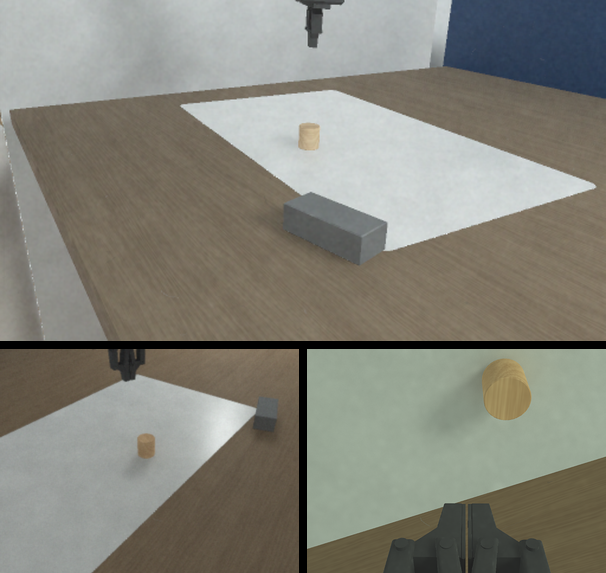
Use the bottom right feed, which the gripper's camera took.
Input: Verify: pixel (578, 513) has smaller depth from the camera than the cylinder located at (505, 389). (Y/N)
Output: N
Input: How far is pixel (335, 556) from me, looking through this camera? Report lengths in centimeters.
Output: roughly 38.4 cm
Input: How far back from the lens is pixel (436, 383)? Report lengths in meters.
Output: roughly 0.267 m
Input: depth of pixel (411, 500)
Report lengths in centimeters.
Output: roughly 33.5 cm
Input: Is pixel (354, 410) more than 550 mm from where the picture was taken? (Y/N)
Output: N
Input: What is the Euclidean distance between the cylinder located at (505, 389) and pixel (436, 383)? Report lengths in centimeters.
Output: roughly 5.9 cm
